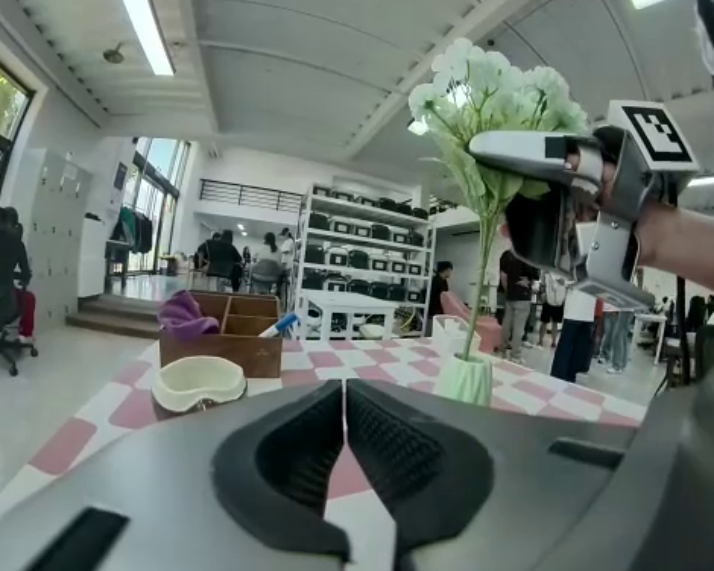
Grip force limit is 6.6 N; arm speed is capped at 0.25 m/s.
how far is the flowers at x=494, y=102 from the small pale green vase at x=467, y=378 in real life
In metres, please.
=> around 0.24 m
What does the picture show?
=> A gripper's view of a table with a pink and white checked cloth, holding a wooden box, a cup and a vase of flowers, in a busy room with people and shelves behind.
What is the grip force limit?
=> The grip force limit is 6.6 N.
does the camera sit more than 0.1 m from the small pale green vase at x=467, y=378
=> yep
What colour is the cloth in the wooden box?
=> Purple
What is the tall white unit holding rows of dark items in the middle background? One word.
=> Shelf
